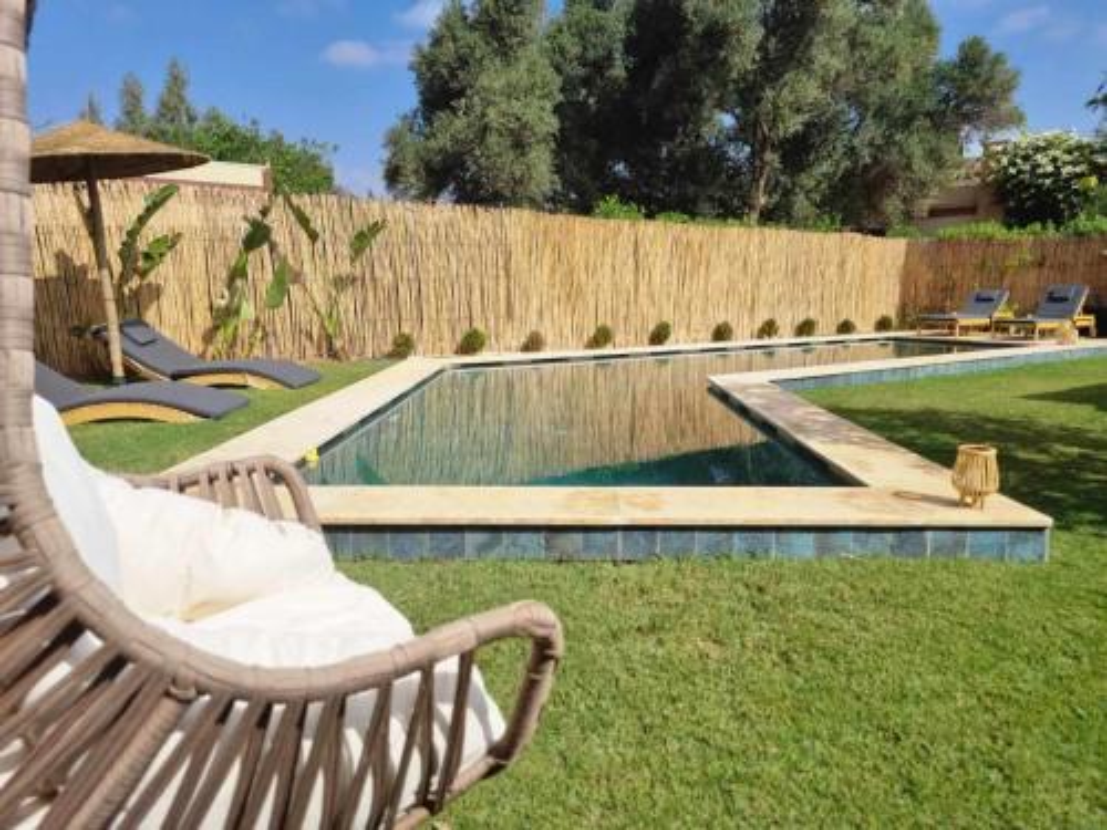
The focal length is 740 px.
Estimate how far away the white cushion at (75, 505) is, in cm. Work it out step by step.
Endpoints: (39, 396), (109, 589)
Physical size: about 35.0 cm
Size in the image = sqrt((109 - 39)^2 + (589 - 396)^2) = 205 px
Depth = focal length * physical size / size in the image = 740 * 35.0 / 205 = 126.3 cm
